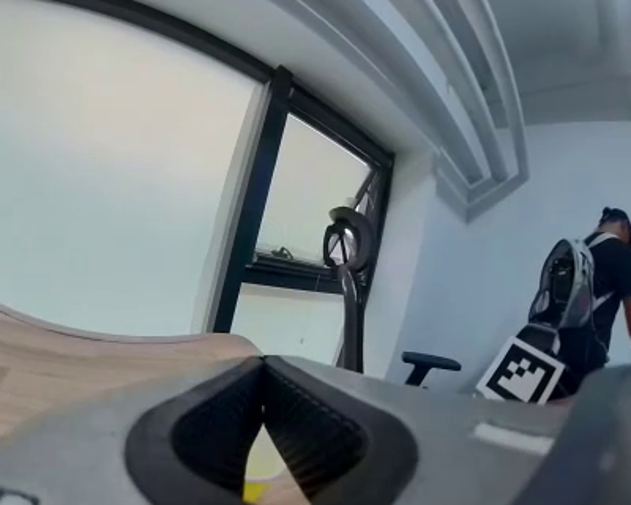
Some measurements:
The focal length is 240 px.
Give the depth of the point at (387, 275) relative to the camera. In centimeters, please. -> 142.4 cm
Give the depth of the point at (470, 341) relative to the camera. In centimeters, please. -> 184.8 cm
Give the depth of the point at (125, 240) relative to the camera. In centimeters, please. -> 65.5 cm
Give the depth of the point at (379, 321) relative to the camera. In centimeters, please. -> 139.8 cm
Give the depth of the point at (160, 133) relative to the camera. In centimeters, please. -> 67.8 cm
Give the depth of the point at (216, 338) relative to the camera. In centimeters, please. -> 56.1 cm
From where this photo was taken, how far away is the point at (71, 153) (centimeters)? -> 48.0 cm
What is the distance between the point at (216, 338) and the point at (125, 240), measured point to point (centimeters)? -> 48.9 cm
